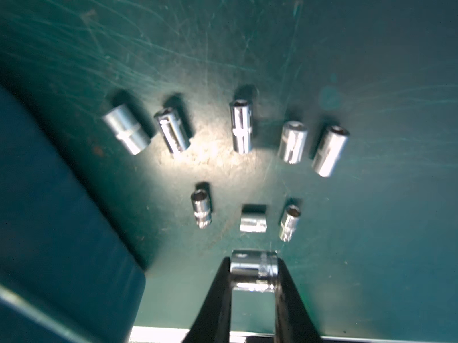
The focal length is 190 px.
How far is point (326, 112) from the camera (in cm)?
10.4
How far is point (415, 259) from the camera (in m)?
0.174
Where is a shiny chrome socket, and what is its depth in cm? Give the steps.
Location: (119, 119)
Edge pixels: (116, 137), (137, 122)
Span in pixels = √((137 - 116)² + (137 - 122)²) = 26 px
Real span ≈ 1.3 cm
Distance = focal length × real span / span in pixels = 190 × 1.3 / 26 = 9.5 cm
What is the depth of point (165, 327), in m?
0.268
